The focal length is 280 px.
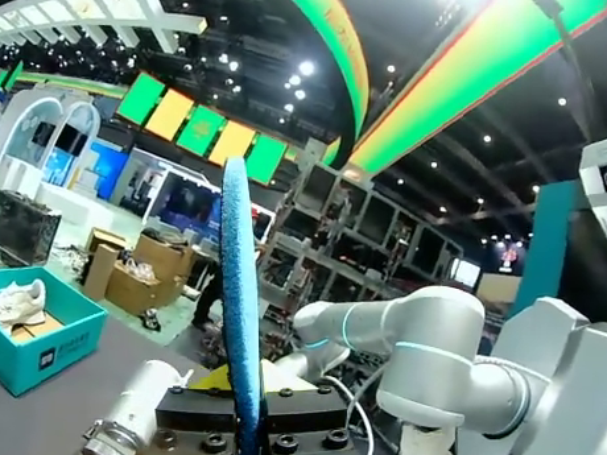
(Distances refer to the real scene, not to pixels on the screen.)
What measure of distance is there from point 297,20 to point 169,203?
4916mm

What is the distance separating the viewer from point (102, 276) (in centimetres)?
231.9

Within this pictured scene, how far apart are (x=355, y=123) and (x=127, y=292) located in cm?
505.8

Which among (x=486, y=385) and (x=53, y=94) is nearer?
(x=486, y=385)

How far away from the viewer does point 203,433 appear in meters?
0.062

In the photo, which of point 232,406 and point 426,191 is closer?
point 232,406

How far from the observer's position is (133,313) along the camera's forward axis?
95.78 inches

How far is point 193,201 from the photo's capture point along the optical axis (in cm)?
619.7

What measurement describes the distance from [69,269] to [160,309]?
1321 mm

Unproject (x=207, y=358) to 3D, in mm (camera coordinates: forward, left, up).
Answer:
(2412, 919, -1277)

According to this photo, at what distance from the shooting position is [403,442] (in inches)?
60.08

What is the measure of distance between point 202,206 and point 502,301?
7396mm

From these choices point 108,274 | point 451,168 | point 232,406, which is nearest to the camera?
point 232,406

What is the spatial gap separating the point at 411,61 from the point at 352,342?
17.077 feet

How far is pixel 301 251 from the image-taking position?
2318mm

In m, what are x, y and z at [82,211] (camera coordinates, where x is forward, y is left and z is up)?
(3.921, 3.958, 0.419)

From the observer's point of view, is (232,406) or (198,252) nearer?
(232,406)

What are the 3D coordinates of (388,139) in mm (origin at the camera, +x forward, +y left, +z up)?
(5384, -1775, 1829)

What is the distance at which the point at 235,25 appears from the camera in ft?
14.328

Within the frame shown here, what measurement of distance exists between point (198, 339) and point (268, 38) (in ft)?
17.371

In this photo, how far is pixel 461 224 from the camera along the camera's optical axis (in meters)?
7.393

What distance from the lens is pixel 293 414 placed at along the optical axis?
70mm

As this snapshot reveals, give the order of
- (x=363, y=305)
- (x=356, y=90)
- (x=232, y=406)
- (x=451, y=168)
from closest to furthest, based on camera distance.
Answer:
1. (x=232, y=406)
2. (x=363, y=305)
3. (x=356, y=90)
4. (x=451, y=168)
